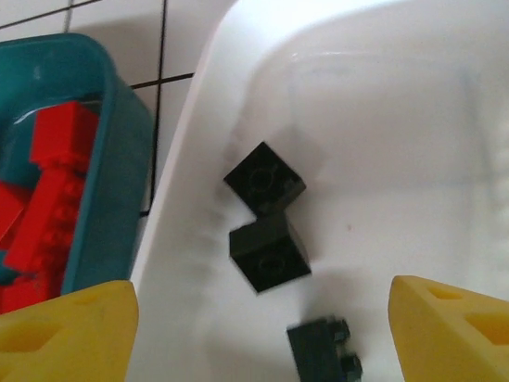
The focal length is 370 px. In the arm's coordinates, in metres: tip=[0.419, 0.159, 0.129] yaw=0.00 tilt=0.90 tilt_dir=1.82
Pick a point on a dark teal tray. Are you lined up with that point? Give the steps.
Dark teal tray: pixel (123, 150)
Where the gripper would land if lowered straight down: (322, 306)
Gap right in the picture ≈ -0.100 m
Gap up in the picture ≈ 0.085 m
Picture right, in the arm's axes = (cos(yaw), sin(yaw)) = (cos(0.00), sin(0.00)) = (1.000, 0.000)
Picture up, in the arm's axes = (-sin(yaw), cos(yaw)) = (0.000, 1.000)
Move = gap right * picture right + gap up * picture up = -0.100 * (1.000, 0.000) + 0.085 * (0.000, 1.000) = (-0.100, 0.085) m
New position = tip + move = (0.419, 0.159) + (-0.100, 0.085) = (0.319, 0.244) m
Length of the move = sqrt((-0.100)^2 + 0.085^2) = 0.131 m
Lined up (within 0.02 m)? 0.131 >= 0.02, so no
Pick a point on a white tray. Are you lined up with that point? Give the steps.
White tray: pixel (235, 30)
Where the gripper would land if lowered straight down: (322, 306)
Gap right in the picture ≈ -0.027 m
Gap up in the picture ≈ 0.137 m
Picture right, in the arm's axes = (cos(yaw), sin(yaw)) = (cos(0.00), sin(0.00)) = (1.000, 0.000)
Picture up, in the arm's axes = (-sin(yaw), cos(yaw)) = (0.000, 1.000)
Move = gap right * picture right + gap up * picture up = -0.027 * (1.000, 0.000) + 0.137 * (0.000, 1.000) = (-0.027, 0.137) m
New position = tip + move = (0.419, 0.159) + (-0.027, 0.137) = (0.392, 0.296) m
Length of the move = sqrt((-0.027)^2 + 0.137^2) = 0.140 m
Lined up (within 0.02 m)? 0.140 >= 0.02, so no
